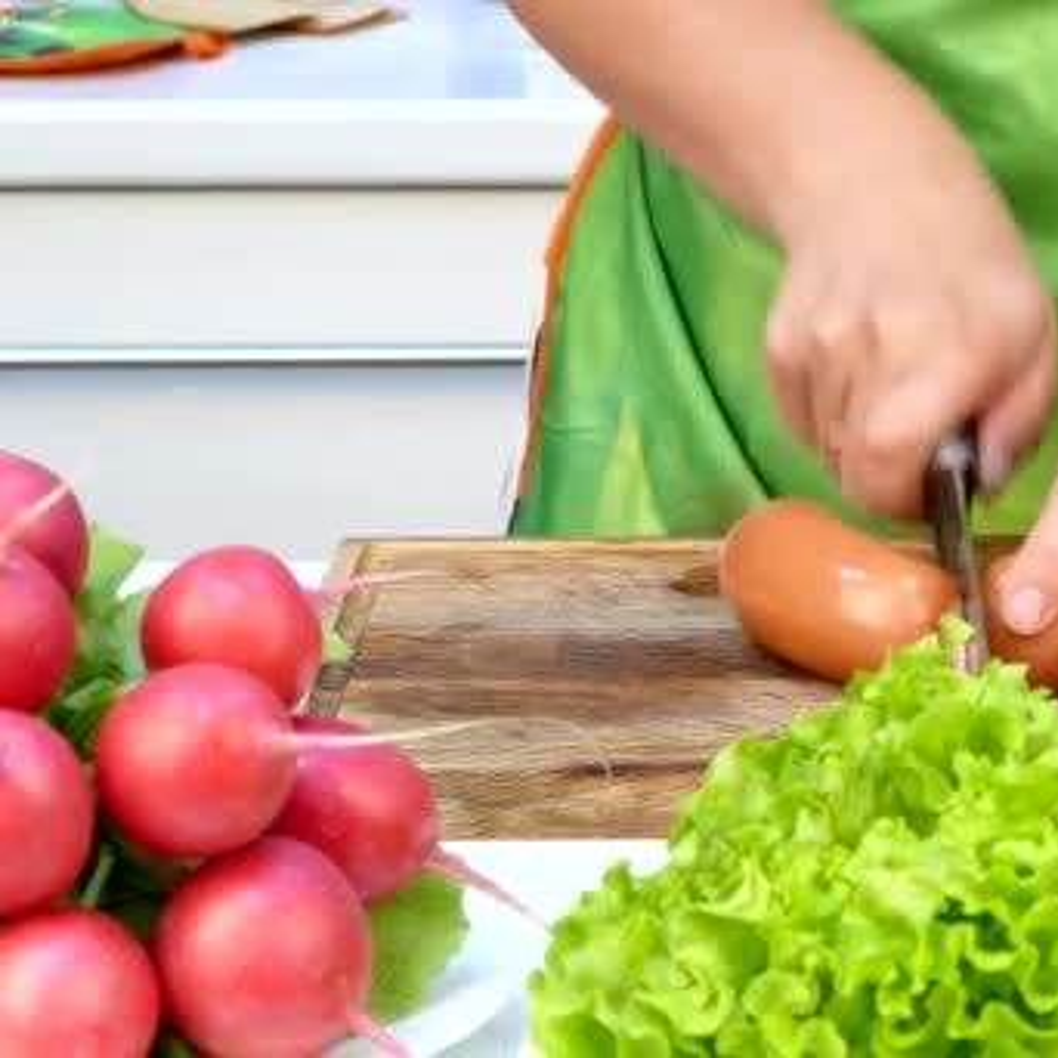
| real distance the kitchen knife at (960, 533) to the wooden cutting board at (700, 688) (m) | 0.1 |
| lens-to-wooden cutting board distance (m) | 1.3 |
